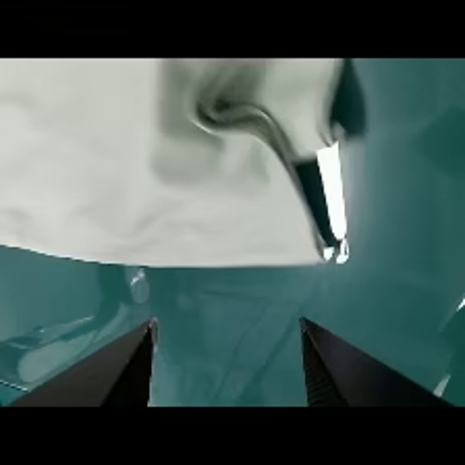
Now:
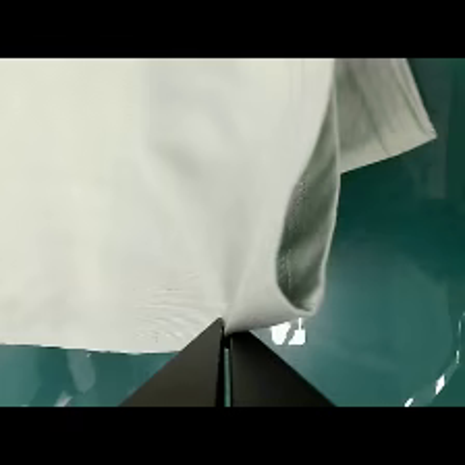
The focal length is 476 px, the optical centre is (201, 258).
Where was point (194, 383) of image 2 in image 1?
on the gripper
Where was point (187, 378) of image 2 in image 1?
on the gripper
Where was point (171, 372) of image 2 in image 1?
on the gripper
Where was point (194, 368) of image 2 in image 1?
on the gripper
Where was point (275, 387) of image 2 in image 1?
on the gripper
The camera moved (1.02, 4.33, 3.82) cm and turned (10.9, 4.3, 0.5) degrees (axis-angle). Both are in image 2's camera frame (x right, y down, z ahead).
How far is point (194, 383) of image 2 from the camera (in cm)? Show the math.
In image 1: it moves with the camera, so can't triangulate
Estimated depth ≈ 11.6 cm
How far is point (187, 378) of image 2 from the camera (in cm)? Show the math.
In image 1: it moves with the camera, so can't triangulate
Estimated depth ≈ 11.8 cm
